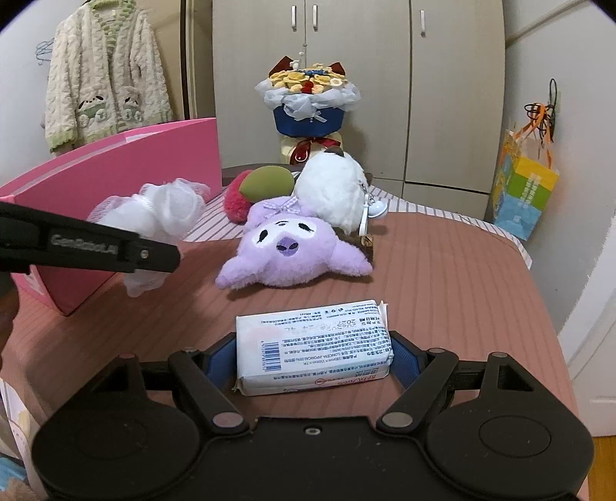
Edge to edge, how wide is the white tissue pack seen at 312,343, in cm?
It's about 3.7 cm across.
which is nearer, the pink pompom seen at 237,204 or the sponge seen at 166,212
Closer: the sponge
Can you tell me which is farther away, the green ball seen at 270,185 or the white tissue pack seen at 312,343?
the green ball
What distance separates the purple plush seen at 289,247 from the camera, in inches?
Close to 8.1 in.
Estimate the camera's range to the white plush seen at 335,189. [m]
About 0.245 m.
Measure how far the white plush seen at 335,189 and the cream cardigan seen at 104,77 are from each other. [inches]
Looks like 42.8 in.
